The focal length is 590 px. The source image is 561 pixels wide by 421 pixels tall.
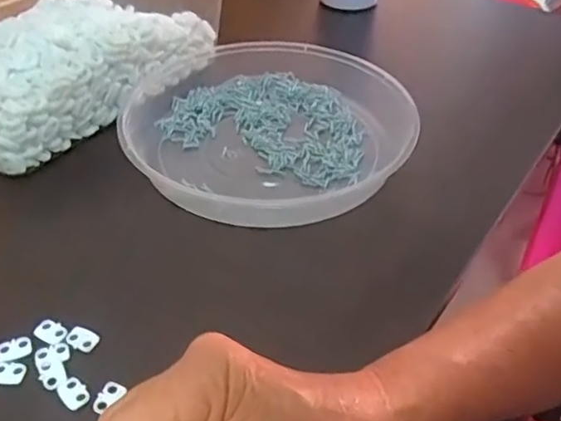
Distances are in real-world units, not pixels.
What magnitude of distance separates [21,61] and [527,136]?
2.480ft

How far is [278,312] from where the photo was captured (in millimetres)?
1141

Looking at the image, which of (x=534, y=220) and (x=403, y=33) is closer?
(x=403, y=33)

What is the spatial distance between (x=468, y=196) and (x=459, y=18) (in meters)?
0.331

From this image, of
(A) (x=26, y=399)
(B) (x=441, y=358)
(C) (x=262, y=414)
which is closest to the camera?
(C) (x=262, y=414)

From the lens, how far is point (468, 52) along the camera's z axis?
2.814 ft

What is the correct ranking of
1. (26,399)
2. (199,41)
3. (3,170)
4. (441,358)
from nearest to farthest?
(441,358)
(26,399)
(3,170)
(199,41)

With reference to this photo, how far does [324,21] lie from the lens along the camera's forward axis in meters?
0.808

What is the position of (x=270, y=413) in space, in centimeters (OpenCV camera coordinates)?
(-0.3, 7.3, 21.6)

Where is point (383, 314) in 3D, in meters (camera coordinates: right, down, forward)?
(0.200, 0.200, 1.148)

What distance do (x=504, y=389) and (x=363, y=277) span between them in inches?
34.00

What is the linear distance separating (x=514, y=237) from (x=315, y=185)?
0.855 m

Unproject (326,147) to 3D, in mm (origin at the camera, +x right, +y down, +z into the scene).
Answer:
(39, -53, 495)

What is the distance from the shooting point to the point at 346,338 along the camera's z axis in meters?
1.144

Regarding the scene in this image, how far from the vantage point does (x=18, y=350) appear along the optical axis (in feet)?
1.116

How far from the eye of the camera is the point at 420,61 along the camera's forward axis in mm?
893

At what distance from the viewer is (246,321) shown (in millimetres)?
1123

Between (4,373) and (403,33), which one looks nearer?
(4,373)

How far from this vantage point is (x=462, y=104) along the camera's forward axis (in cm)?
92.2

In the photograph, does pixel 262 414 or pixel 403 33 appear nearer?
pixel 262 414

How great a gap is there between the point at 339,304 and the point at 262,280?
153mm

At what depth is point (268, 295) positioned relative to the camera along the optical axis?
1139mm

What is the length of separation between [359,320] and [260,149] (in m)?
0.721
